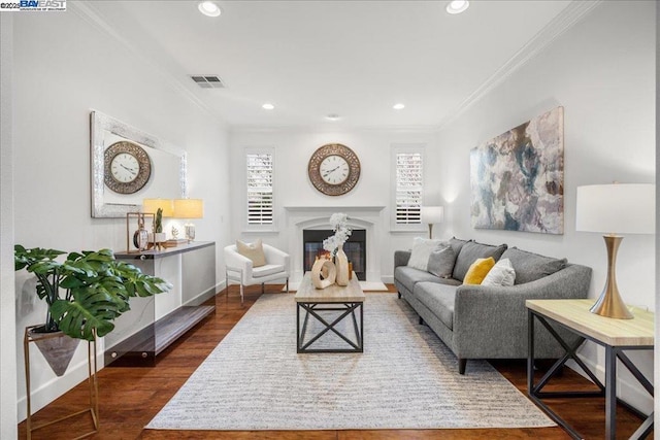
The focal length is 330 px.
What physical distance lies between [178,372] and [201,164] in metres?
3.01

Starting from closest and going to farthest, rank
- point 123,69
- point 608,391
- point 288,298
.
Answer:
point 608,391 < point 123,69 < point 288,298

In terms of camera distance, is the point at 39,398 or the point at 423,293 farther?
the point at 423,293

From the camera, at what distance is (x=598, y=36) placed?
235cm

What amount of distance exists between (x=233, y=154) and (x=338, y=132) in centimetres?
195

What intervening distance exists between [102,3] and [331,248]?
2.73 metres

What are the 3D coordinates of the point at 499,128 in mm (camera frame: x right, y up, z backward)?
(1953, 1057, -3756)

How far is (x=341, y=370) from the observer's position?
2547mm

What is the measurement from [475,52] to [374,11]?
1.25m

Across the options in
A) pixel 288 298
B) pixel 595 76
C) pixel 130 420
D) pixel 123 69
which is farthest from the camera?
pixel 288 298

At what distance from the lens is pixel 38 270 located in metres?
1.64

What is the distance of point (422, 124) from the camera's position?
5.70 meters

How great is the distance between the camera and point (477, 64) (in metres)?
3.45

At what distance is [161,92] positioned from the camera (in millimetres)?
3588

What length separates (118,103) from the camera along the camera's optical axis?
286 cm

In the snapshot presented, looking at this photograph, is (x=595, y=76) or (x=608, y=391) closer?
(x=608, y=391)

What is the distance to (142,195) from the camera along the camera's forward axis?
3191 mm

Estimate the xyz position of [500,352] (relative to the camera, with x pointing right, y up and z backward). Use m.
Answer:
(1.25, -0.98, -2.39)

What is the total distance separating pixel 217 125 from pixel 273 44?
8.56 feet

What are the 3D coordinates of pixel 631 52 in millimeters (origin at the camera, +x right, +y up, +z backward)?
(1943, 1083, -2102)

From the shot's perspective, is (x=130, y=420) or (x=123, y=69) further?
(x=123, y=69)

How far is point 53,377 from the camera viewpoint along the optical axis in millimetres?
2176

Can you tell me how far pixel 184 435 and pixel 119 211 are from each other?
1912 mm
